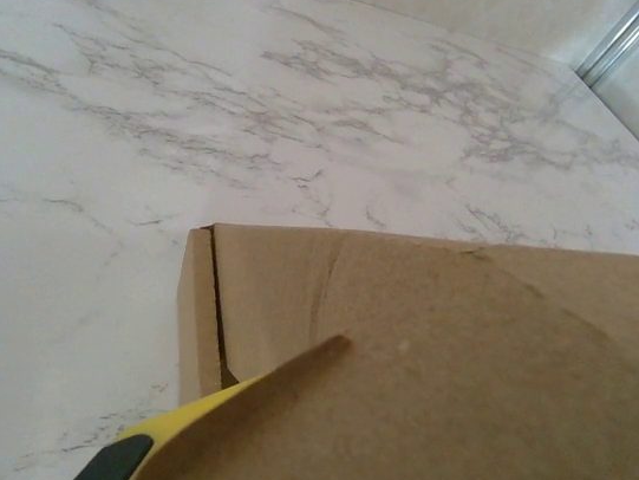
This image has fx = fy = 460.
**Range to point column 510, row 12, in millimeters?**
roughly 632 mm

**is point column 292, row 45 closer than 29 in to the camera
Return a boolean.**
true

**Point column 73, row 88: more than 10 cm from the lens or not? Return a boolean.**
true

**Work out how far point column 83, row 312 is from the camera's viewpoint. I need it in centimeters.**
roughly 20.2 cm

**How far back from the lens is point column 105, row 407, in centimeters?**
roughly 18.2 cm

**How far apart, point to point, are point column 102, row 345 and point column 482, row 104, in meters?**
roughly 0.460 m

